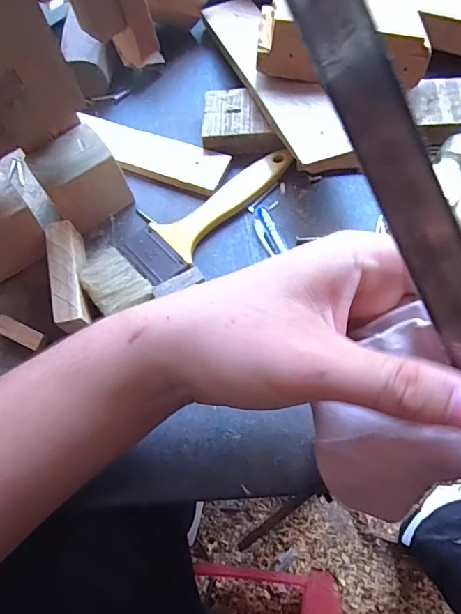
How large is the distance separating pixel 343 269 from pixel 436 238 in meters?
0.033

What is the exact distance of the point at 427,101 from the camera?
32.1 centimetres

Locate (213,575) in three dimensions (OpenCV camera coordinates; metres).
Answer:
(-0.032, 0.492, 0.851)

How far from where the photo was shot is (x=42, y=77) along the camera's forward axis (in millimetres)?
232

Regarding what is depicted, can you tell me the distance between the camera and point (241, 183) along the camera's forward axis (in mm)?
323

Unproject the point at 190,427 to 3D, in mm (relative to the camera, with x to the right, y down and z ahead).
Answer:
(-23, 69, 267)

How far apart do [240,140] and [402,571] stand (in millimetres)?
857

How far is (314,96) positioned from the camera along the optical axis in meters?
0.325

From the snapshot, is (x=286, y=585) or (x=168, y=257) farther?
(x=286, y=585)

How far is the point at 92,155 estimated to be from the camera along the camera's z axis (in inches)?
11.40

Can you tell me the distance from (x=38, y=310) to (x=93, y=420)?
0.135m

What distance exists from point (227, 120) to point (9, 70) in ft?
0.501

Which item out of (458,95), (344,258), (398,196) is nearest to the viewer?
(398,196)

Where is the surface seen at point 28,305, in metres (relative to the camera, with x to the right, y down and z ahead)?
(-0.132, -0.001, 0.304)

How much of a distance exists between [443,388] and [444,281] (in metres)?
0.036

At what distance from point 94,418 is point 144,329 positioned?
4.5cm

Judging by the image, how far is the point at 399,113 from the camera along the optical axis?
14.2cm

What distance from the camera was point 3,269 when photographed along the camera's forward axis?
303 millimetres

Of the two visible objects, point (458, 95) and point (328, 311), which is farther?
point (458, 95)

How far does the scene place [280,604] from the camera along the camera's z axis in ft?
2.700

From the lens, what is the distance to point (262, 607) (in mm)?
824

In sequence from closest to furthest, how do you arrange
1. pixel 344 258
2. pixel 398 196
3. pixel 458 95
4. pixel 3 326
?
pixel 398 196 < pixel 344 258 < pixel 3 326 < pixel 458 95

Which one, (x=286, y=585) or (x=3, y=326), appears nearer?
(x=3, y=326)
